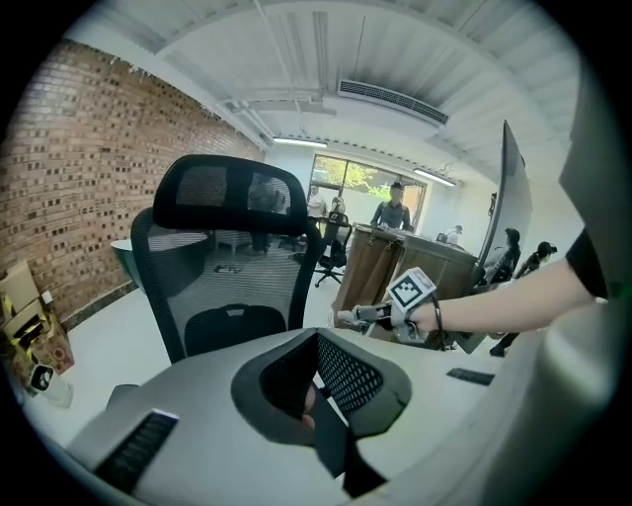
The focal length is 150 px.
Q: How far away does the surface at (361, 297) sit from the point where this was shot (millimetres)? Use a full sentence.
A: The estimated depth of the surface at (361, 297) from the camera is 1054 millimetres.
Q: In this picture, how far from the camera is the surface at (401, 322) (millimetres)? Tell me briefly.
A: The depth of the surface at (401, 322) is 285 millimetres.
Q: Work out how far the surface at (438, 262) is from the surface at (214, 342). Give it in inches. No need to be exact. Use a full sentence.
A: The distance from the surface at (438, 262) to the surface at (214, 342) is 47 inches.
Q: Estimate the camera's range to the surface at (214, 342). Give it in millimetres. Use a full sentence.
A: The z-distance from the camera to the surface at (214, 342) is 313 millimetres.
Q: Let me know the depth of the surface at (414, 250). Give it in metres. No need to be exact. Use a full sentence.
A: Seen from the camera, the surface at (414, 250) lies at a depth of 0.83 metres.
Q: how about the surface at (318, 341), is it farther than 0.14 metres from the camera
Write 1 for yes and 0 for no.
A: 0
